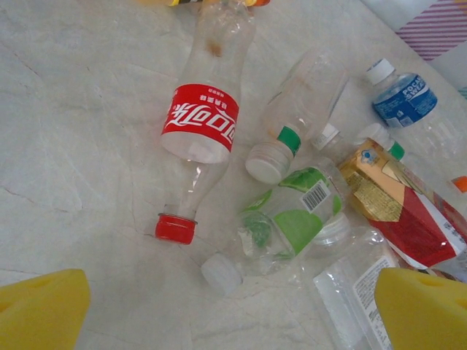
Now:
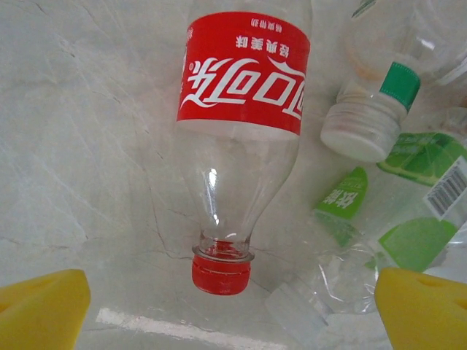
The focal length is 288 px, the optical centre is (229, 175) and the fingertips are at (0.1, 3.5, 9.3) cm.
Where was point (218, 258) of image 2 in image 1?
[175, 217]
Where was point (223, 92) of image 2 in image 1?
[191, 119]
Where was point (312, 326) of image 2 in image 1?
[233, 279]
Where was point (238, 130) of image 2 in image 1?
[196, 140]
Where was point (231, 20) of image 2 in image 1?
[198, 87]
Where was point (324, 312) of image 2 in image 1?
[242, 270]
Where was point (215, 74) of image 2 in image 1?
[187, 110]
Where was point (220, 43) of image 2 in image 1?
[191, 97]
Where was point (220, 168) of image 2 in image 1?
[183, 161]
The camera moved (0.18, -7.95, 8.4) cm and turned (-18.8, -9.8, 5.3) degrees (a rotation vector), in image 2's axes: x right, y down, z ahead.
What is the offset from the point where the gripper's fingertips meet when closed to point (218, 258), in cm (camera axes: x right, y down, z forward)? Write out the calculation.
In image 1: (175, 217)
Lens distortion: small
Corrected for the turn = (175, 217) rotated by (18.8, 9.8, -5.3) degrees = (225, 124)
Shift in y = 124 - 258 = -134 px
Pixels from centre = 124 - 175 = -51 px
Depth = (focal length * move down - pixels from centre * move ahead) / shift = (288 * (-7.95) - (-51) * 8.4) / (-134) = (-2289.6 - (-428.4)) / (-134) = -1861.2 / (-134) = 13.9 cm
Right of the camera = (x - centre x) * depth / focal length = (218 - 229) * 13.9 / 288 = -0.5 cm
Down from the camera = (y - centre y) * depth / focal length = (258 - 175) * 13.9 / 288 = 4.0 cm
Offset = (right, down, depth) - fingertips = (-0.5, 4.0, 13.9) - (0.1, 3.5, 9.3) = (-0.6, 0.5, 4.6) cm
If I closed now, would that point be between the fingertips? no
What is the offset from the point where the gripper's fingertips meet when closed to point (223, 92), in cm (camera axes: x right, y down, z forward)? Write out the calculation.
In image 1: (191, 119)
Lens distortion: small
Corrected for the turn = (191, 119) rotated by (18.8, 9.8, -5.3) degrees = (229, 13)
Shift in y = 13 - 92 = -79 px
Pixels from centre = 13 - 175 = -162 px
Depth = (focal length * move down - pixels from centre * move ahead) / shift = (288 * (-7.95) - (-162) * 8.4) / (-79) = (-2289.6 - (-1360.8)) / (-79) = -928.8 / (-79) = 11.8 cm
Right of the camera = (x - centre x) * depth / focal length = (223 - 229) * 11.8 / 288 = -0.2 cm
Down from the camera = (y - centre y) * depth / focal length = (92 - 175) * 11.8 / 288 = -3.4 cm
Offset = (right, down, depth) - fingertips = (-0.2, -3.4, 11.8) - (0.1, 3.5, 9.3) = (-0.3, -6.9, 2.5) cm
If I closed now, would that point be between the fingertips? no
